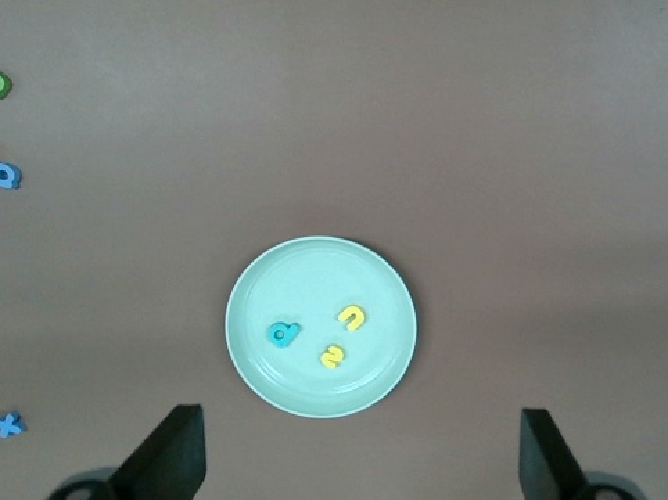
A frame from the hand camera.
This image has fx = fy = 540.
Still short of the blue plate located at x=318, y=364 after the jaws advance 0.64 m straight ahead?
No.

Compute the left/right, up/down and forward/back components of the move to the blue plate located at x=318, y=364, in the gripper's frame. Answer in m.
Move 0.077 m left, 0.140 m down and 0.407 m forward.

